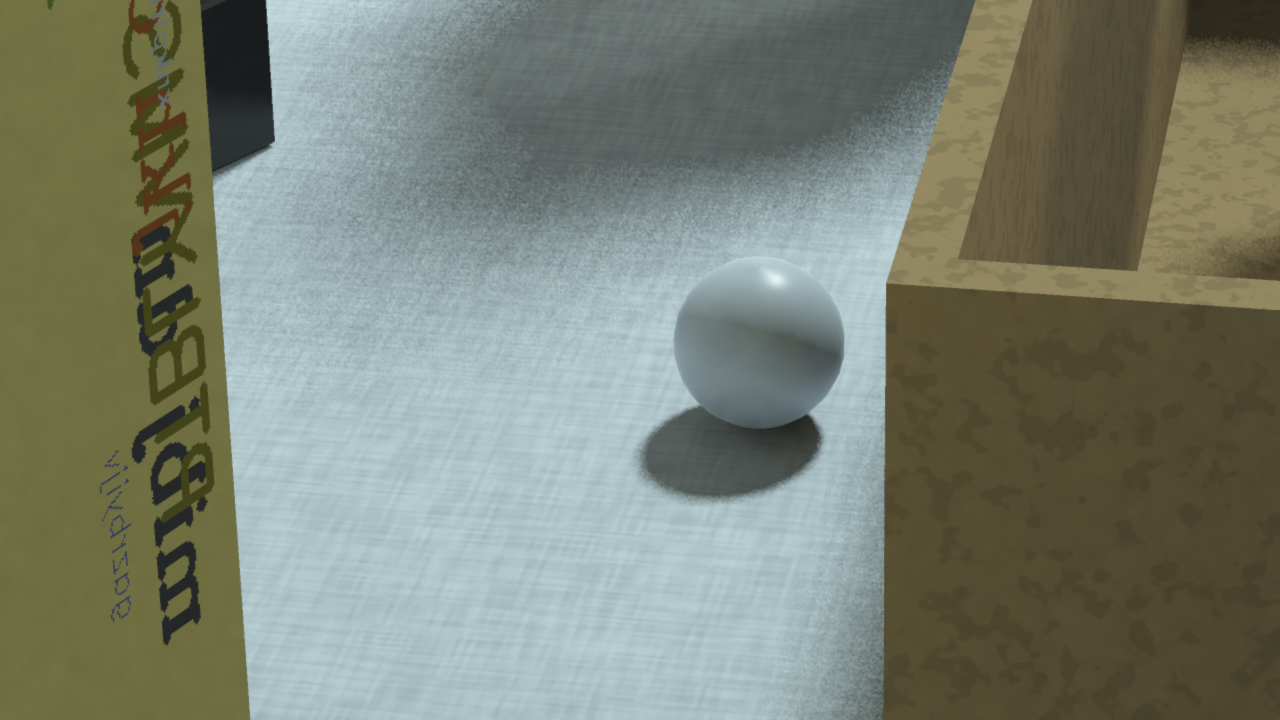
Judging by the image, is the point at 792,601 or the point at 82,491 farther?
the point at 792,601

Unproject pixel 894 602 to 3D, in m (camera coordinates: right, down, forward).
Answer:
(0.026, 0.025, 0.473)

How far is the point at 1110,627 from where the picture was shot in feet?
1.539

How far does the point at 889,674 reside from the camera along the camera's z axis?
477 mm

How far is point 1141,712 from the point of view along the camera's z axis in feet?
1.552

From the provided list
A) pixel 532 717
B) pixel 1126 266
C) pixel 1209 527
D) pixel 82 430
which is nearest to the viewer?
pixel 82 430

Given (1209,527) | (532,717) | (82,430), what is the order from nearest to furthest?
(82,430)
(1209,527)
(532,717)

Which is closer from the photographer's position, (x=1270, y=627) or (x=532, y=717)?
(x=1270, y=627)

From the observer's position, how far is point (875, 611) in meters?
0.632

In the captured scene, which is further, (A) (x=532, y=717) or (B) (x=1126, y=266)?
(B) (x=1126, y=266)

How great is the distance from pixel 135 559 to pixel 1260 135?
42.0 centimetres

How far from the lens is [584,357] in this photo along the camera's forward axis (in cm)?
70.0

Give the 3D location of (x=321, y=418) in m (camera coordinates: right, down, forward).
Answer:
(-0.048, 0.009, 0.684)

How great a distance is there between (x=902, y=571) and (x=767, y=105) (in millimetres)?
317

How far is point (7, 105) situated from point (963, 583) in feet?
0.521

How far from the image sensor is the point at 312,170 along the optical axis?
2.497 feet

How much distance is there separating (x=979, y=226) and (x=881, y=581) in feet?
0.547

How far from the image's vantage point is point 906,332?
0.458 metres

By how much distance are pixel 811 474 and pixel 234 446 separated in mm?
86

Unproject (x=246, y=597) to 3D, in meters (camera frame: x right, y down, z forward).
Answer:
(-0.055, 0.033, 0.638)

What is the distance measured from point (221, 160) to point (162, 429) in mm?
398

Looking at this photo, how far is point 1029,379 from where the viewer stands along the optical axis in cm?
45.7

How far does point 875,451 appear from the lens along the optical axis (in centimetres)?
67.2
